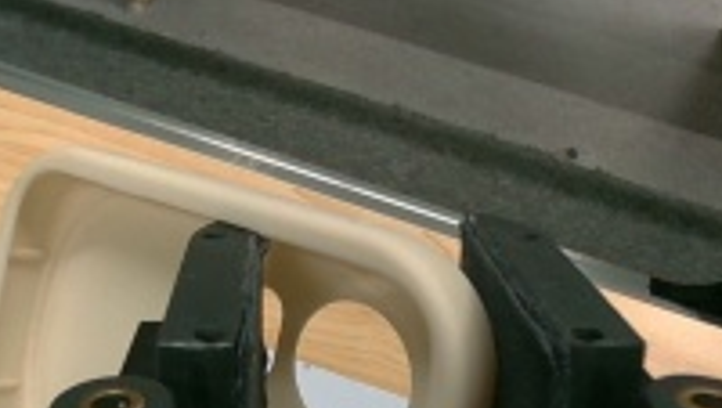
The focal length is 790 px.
[request] Compared to point x=514, y=243, how much farther from the lens is the cream plastic phone case at x=27, y=337?
[reply] Approximately 5.7 cm.
[request] Does point x=1, y=66 or point x=424, y=12 sit farther from the camera?
[reply] Point x=424, y=12, I'd say.
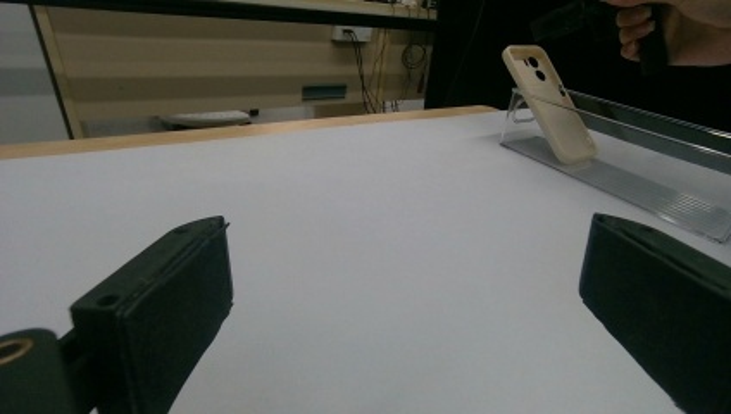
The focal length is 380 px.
[request] Compared to point x=318, y=328, how much farther from the lens is point x=652, y=194?
[reply] Approximately 20.4 cm.
[request] Does the case at x=552, y=104 or point x=168, y=249 sit farther from the camera?
[reply] The case at x=552, y=104, I'd say.
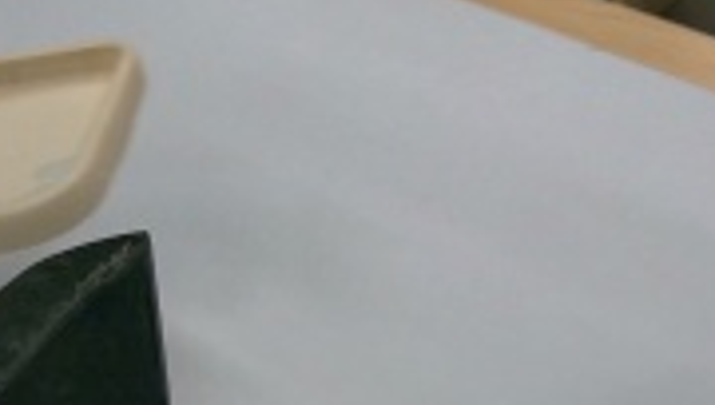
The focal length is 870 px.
[request] Compared to point x=53, y=275, how much farther from the lens is point x=323, y=339?
[reply] Approximately 20.9 cm.
[request] Does point x=148, y=13 or point x=156, y=148 sit farther from the camera?
[reply] Point x=148, y=13, I'd say.
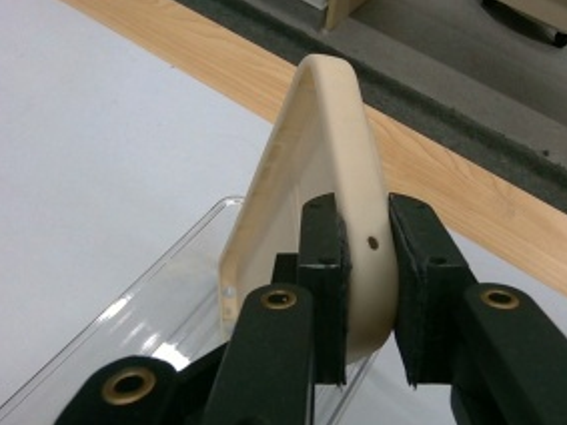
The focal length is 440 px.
[request] Compared to point x=7, y=15, how much farther from the lens is point x=541, y=1?
[reply] Approximately 65.5 cm.
[request] Does point x=525, y=227 or point x=47, y=255 sit farther from the camera?
[reply] Point x=525, y=227, I'd say.
